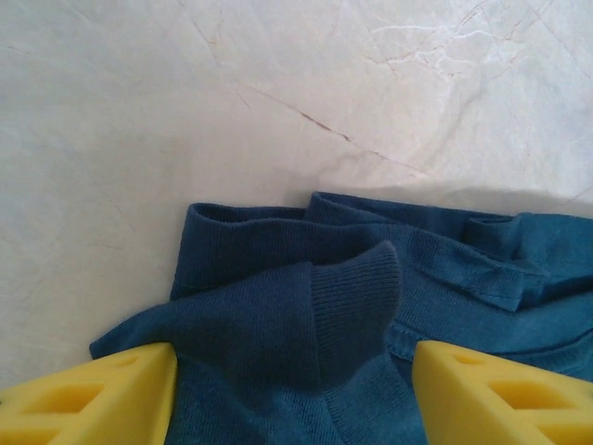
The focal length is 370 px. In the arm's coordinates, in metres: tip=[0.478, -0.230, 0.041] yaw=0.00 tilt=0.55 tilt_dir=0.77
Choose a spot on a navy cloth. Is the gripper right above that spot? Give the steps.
Navy cloth: pixel (299, 311)
Going straight down, the gripper lands at: (294, 361)
Gap right in the image ≈ -0.001 m
Gap up in the image ≈ 0.015 m
Image right, in the arm's axes = (cos(yaw), sin(yaw)) = (cos(0.00), sin(0.00)) = (1.000, 0.000)
Image up, in the arm's axes = (-sin(yaw), cos(yaw)) = (0.000, 1.000)
Move = gap right * image right + gap up * image up = -0.001 * (1.000, 0.000) + 0.015 * (0.000, 1.000) = (-0.001, 0.015) m
Target = tip + move = (0.478, -0.230) + (-0.001, 0.015) = (0.477, -0.215) m
Distance to move = sqrt((-0.001)^2 + 0.015^2) = 0.015 m
Lined up (within 0.02 m)? 0.015 < 0.02, so yes
